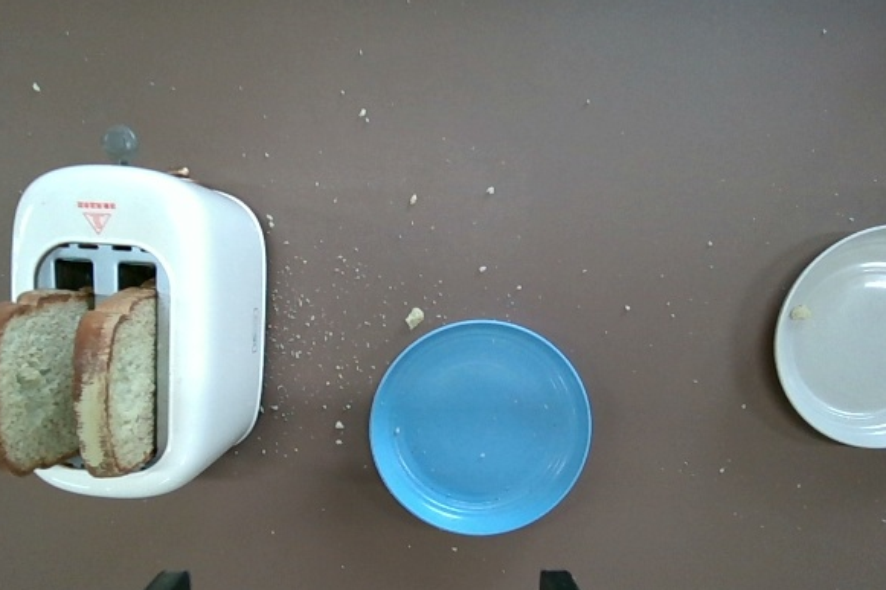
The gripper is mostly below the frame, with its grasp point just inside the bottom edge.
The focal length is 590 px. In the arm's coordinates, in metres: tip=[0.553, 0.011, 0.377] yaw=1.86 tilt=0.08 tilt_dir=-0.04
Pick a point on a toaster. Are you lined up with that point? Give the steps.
Toaster: pixel (102, 227)
Going straight down, the gripper lands at: (403, 363)
Offset right in the image ≈ -0.182 m
Offset up in the image ≈ 0.115 m
Image right, in the arm's axes = (cos(yaw), sin(yaw)) = (cos(1.86), sin(1.86)) = (-0.285, 0.958)
Image up, in the arm's axes = (-sin(yaw), cos(yaw)) = (-0.958, -0.285)
Move = offset right × image right + offset up × image up = -0.182 × (-0.285, 0.958) + 0.115 × (-0.958, -0.285) = (-0.058, -0.207) m
Target = tip + move = (0.553, 0.011) + (-0.058, -0.207) = (0.495, -0.196) m
Length of the move = √((-0.058)² + (-0.207)²) = 0.215 m
Lined up (within 0.02 m)? 0.215 ≥ 0.02, so no
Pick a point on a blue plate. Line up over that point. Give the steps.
Blue plate: pixel (482, 421)
Going straight down, the gripper lands at: (403, 363)
Offset right in the image ≈ 0.071 m
Offset up in the image ≈ -0.058 m
Image right, in the arm's axes = (cos(yaw), sin(yaw)) = (cos(1.86), sin(1.86)) = (-0.285, 0.958)
Image up, in the arm's axes = (-sin(yaw), cos(yaw)) = (-0.958, -0.285)
Move = offset right × image right + offset up × image up = 0.071 × (-0.285, 0.958) + (-0.058) × (-0.958, -0.285) = (0.035, 0.085) m
Target = tip + move = (0.553, 0.011) + (0.035, 0.085) = (0.588, 0.096) m
Length of the move = √(0.035² + 0.085²) = 0.092 m
Lined up to begin with (within 0.02 m)? 0.092 ≥ 0.02, so no
